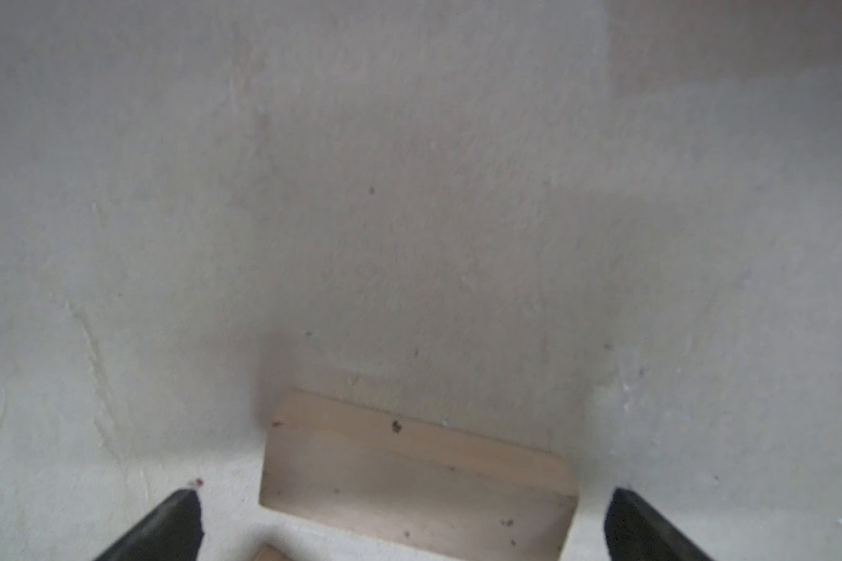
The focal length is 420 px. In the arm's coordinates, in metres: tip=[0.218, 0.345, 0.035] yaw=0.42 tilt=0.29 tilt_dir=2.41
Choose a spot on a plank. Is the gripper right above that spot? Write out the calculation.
Plank: pixel (416, 485)
Going straight down, the gripper lands at: (404, 497)
Error right in the image ~ 0.003 m
Error up in the image ~ 0.003 m
Image right, in the arm's axes = (cos(yaw), sin(yaw)) = (cos(0.42), sin(0.42)) = (0.913, 0.408)
Image up, in the arm's axes = (-sin(yaw), cos(yaw)) = (-0.408, 0.913)
Move = error right * image right + error up * image up = 0.003 * (0.913, 0.408) + 0.003 * (-0.408, 0.913) = (0.002, 0.004) m
New position = tip + move = (0.218, 0.345) + (0.002, 0.004) = (0.220, 0.349) m
Distance to move = sqrt(0.002**2 + 0.004**2) = 0.004 m
Lined up (within 0.02 m)? 0.004 < 0.02, so yes
